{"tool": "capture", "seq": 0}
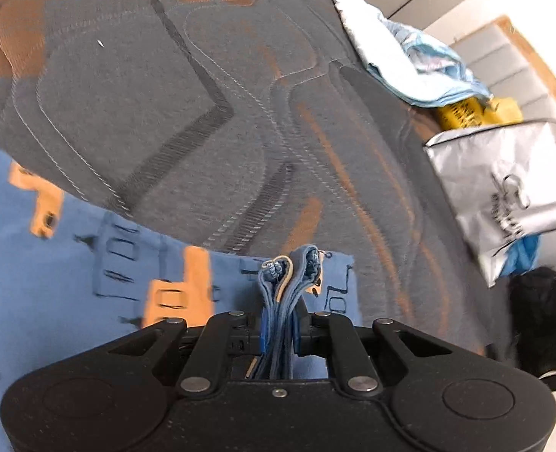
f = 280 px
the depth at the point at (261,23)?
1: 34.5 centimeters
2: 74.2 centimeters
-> 1
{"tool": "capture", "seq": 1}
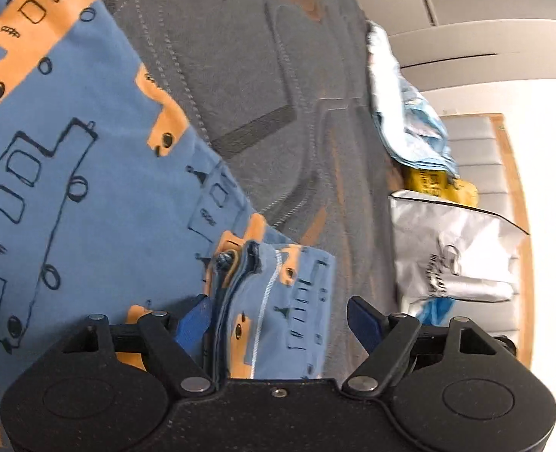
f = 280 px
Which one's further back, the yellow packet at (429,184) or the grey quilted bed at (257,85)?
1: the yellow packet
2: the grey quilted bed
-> 1
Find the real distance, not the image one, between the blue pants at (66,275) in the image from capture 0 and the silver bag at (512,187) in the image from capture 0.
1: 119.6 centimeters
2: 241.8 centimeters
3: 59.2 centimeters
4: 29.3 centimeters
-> 3
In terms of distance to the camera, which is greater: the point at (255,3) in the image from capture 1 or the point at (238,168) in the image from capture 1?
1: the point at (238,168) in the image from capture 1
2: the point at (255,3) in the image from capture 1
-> 2
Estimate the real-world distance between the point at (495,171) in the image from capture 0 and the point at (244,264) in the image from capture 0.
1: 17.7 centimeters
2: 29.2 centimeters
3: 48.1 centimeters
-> 3
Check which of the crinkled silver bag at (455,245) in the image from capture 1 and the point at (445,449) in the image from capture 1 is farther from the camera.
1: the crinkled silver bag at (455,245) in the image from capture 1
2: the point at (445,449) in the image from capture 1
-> 1
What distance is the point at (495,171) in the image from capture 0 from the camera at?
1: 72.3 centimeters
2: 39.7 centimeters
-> 2
